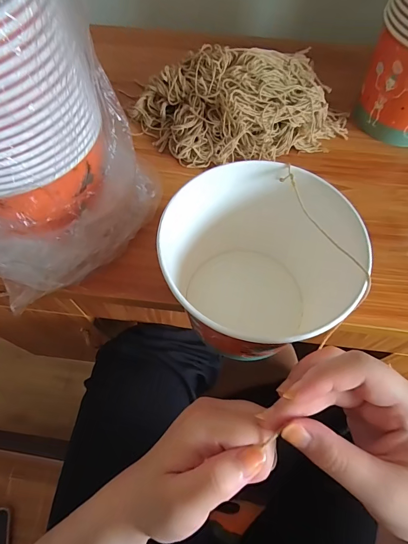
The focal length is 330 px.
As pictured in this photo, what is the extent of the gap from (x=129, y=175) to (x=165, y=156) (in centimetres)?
13.2

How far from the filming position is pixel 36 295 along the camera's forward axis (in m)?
0.369

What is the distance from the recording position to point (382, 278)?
0.395 meters

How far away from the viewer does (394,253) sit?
40.8 centimetres

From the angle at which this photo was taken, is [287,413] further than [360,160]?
No

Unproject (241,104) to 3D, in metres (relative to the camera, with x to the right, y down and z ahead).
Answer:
(0.048, -0.216, 0.421)

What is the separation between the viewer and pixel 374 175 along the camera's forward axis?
46.6 cm

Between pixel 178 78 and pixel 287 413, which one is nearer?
pixel 287 413

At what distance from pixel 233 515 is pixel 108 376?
11.54 inches

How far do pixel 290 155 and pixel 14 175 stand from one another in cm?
35.7

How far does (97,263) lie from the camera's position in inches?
14.99

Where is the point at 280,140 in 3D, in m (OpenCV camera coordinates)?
(0.108, -0.185, 0.460)

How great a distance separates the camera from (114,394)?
0.476 metres

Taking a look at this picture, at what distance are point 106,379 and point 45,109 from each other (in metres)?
0.366

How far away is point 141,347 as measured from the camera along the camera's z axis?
491 millimetres

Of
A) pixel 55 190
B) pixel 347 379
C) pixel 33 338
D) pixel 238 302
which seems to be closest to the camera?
pixel 347 379

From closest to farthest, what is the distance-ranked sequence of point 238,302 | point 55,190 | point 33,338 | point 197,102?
point 55,190 < point 238,302 < point 197,102 < point 33,338

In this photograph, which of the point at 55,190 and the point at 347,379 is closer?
the point at 347,379

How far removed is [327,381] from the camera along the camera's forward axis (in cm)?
17.8

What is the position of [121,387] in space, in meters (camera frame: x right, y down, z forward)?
(-0.120, 0.169, 0.480)

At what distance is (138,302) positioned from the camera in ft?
1.401

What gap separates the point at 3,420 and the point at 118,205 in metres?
0.944

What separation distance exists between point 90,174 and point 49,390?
0.909 meters
